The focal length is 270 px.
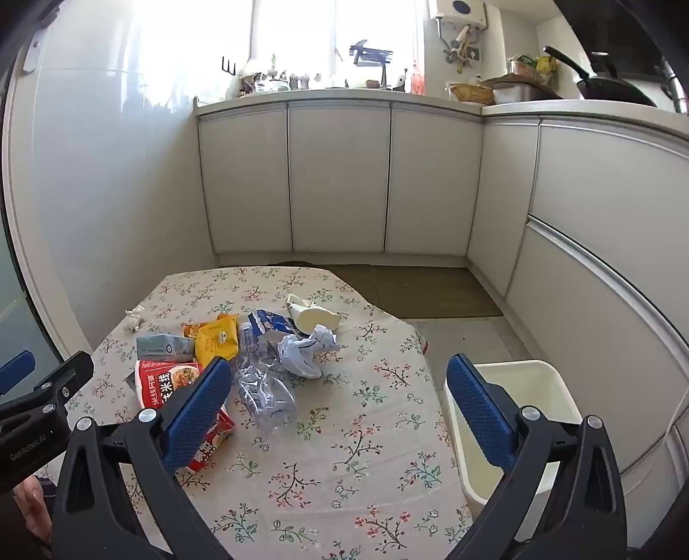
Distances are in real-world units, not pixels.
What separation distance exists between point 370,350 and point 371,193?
79.3 centimetres

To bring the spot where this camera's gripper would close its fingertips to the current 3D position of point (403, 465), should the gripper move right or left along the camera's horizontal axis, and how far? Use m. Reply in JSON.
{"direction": "right", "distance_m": 0.069}

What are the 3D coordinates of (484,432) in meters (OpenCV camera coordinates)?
(0.050, 0.050, 0.071)

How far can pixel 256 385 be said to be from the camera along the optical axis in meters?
0.300

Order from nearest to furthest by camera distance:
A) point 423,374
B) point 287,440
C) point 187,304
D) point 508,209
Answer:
1. point 287,440
2. point 423,374
3. point 187,304
4. point 508,209

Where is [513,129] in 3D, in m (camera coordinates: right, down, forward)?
(0.599, -0.533, 0.649)

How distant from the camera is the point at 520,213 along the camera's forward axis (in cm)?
70.3

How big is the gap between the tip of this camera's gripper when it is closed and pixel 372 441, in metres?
0.204

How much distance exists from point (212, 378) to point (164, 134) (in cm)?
99.0

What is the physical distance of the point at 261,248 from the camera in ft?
3.832

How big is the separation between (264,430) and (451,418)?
232mm

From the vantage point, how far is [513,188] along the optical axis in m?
0.727

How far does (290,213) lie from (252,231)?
0.198 m

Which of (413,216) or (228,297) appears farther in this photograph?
(413,216)

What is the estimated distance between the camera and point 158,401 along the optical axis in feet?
0.692

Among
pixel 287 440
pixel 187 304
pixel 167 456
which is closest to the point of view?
pixel 167 456

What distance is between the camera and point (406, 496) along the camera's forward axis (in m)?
0.202

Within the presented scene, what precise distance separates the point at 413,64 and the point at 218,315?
1720mm

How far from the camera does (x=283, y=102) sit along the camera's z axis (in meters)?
0.840

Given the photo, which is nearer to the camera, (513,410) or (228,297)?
(513,410)

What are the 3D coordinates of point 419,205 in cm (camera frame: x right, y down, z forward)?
(33.8, -33.5, 104.6)

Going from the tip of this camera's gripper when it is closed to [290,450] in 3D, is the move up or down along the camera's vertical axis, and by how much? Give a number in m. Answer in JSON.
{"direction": "down", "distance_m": 0.151}

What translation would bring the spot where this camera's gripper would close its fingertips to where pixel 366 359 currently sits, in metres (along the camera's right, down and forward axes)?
(0.039, 0.074, 0.253)

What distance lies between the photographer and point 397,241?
1136mm

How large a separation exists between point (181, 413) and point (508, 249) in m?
0.984

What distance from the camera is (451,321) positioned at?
873mm

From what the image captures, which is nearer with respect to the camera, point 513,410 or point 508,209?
point 513,410
